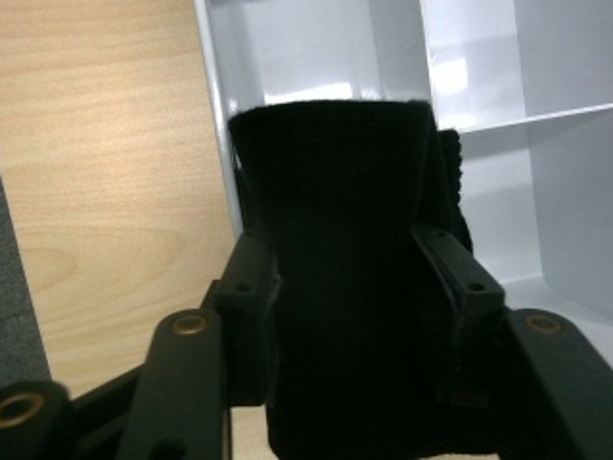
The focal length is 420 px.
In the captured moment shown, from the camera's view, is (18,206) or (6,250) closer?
(18,206)

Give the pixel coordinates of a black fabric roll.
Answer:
(332, 173)

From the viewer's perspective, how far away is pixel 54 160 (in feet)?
0.568

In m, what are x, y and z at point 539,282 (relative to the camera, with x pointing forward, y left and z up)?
(0.186, -0.104, -0.024)

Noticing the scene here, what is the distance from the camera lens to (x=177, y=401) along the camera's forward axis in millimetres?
55

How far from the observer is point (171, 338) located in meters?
0.067

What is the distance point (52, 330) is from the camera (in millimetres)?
183

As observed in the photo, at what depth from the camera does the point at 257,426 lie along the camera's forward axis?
0.195 metres

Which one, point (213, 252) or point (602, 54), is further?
point (213, 252)

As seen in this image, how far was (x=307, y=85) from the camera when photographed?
0.572 ft

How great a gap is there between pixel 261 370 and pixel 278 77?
132 mm

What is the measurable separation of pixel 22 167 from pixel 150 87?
0.064 metres

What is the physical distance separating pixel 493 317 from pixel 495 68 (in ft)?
0.467

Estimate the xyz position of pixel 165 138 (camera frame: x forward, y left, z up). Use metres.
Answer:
(0.175, 0.060, 0.039)

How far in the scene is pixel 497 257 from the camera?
0.612 ft

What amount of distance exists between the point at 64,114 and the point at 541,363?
18.7 centimetres

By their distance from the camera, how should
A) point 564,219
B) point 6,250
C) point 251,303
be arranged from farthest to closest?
1. point 6,250
2. point 564,219
3. point 251,303

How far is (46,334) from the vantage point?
18.3 centimetres

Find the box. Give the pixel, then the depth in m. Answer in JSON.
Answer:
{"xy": [587, 202], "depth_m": 0.152}
